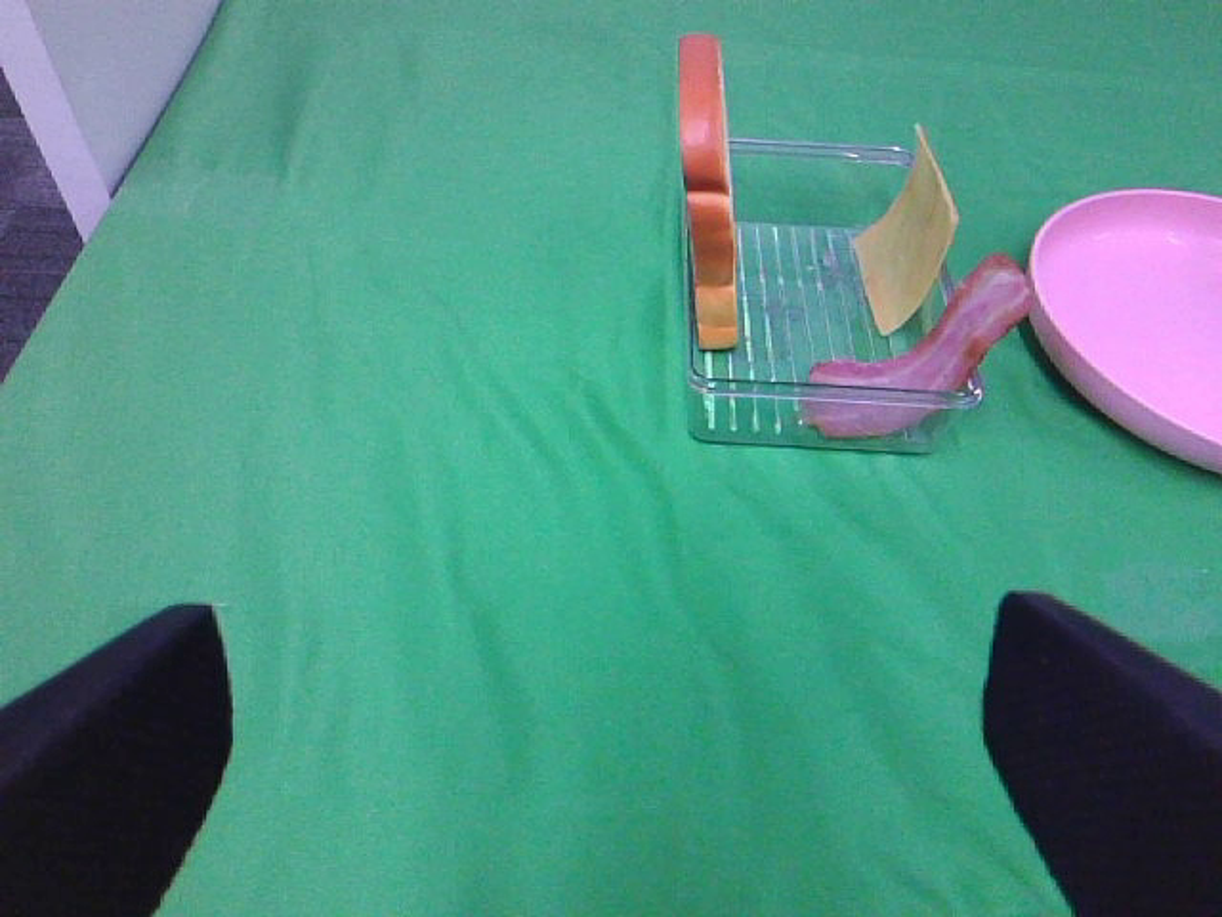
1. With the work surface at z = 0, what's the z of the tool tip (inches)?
About 9.7 in
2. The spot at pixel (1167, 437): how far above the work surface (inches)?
About 0.8 in
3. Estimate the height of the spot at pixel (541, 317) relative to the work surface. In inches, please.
About 0.0 in
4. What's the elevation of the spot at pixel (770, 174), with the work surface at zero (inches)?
About 0.7 in
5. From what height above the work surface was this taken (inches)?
About 14.2 in
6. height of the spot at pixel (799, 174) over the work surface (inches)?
About 0.6 in
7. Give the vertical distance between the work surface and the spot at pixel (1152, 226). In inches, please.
About 0.6 in
